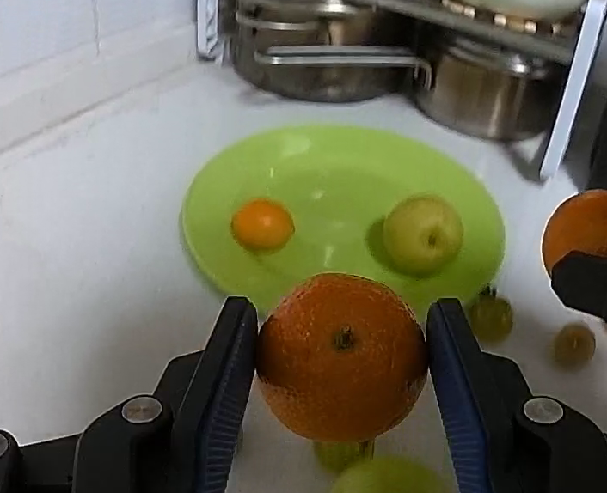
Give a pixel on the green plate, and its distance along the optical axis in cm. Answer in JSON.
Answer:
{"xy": [331, 153], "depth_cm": 43.2}

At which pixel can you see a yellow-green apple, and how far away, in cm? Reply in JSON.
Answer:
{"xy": [423, 234], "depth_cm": 31.2}

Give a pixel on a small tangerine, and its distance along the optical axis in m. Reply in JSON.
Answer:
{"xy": [262, 224], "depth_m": 0.331}

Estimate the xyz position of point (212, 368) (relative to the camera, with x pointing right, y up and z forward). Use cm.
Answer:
(-1.7, -2.2, 9.4)

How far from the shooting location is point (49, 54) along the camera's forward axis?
436 millimetres

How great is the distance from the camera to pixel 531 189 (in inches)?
16.81

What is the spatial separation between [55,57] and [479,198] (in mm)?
402

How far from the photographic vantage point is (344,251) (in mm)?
351

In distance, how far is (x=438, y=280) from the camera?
0.323m

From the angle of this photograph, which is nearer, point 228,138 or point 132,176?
point 132,176

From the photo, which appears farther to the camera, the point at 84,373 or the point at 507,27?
the point at 507,27

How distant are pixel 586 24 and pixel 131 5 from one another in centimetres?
42.9

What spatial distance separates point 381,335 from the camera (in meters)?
0.111

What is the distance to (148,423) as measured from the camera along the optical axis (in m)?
0.078

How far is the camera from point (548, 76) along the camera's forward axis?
1.379 ft

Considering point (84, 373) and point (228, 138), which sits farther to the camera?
point (228, 138)

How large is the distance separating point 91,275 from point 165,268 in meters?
0.050

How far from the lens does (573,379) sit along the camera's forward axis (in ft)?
0.920

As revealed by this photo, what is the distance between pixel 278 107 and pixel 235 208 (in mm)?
178

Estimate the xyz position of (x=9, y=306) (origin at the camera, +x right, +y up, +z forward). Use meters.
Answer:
(-0.187, -0.043, 0.300)
